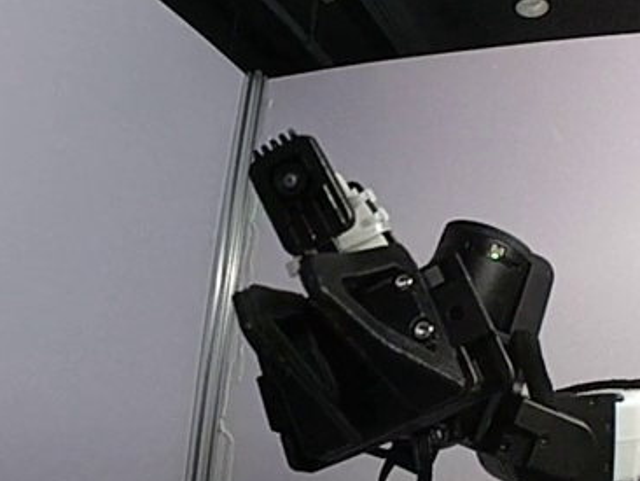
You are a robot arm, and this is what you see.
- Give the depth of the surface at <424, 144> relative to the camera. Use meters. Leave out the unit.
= 0.823
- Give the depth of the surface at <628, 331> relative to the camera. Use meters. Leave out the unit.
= 0.629
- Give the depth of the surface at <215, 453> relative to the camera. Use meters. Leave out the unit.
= 0.836
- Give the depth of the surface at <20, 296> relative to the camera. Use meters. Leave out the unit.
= 0.594
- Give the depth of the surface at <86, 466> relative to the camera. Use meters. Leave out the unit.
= 0.657
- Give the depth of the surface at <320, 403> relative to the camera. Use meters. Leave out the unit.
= 0.199
